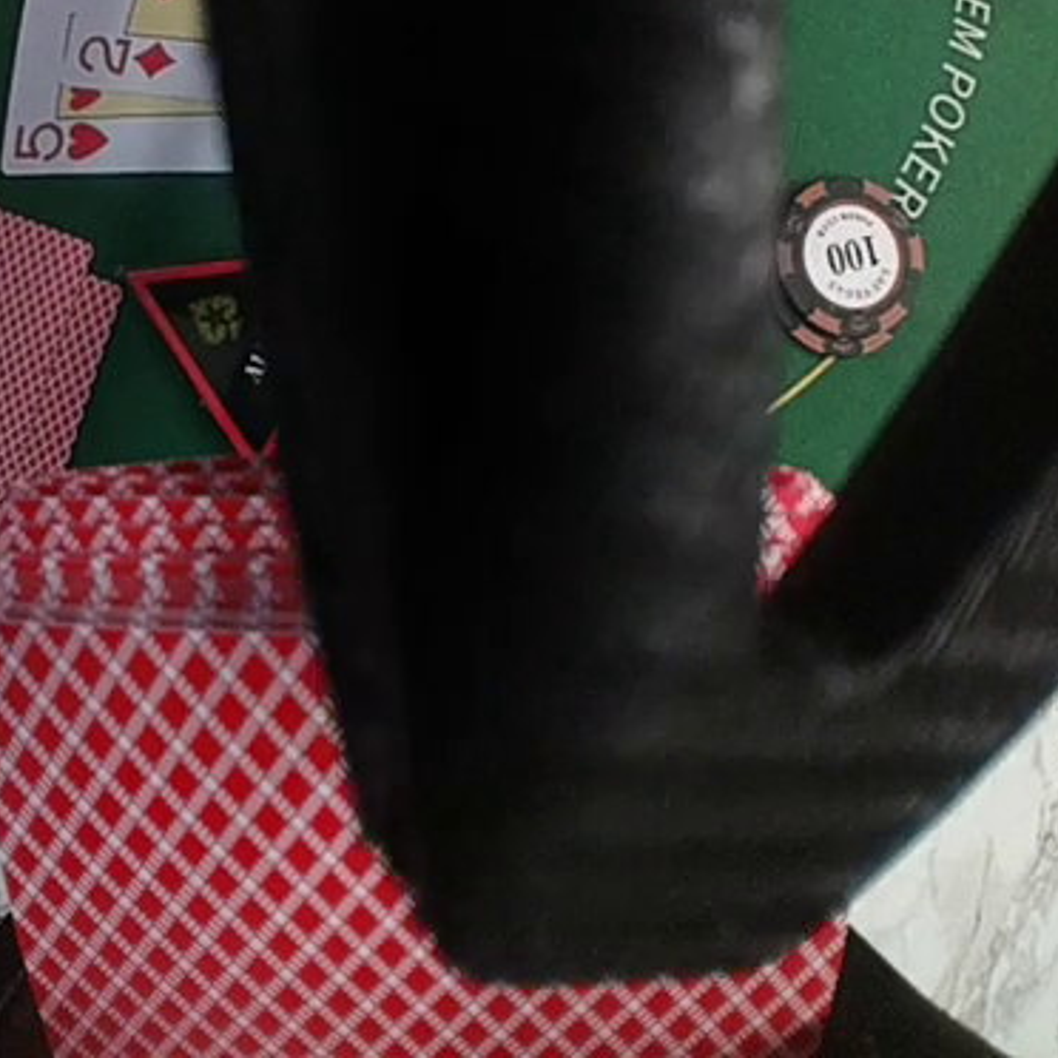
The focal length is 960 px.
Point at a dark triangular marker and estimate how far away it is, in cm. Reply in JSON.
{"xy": [200, 305], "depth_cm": 22.8}
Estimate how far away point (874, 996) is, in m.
0.059
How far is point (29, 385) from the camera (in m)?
0.242
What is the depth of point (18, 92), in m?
0.244
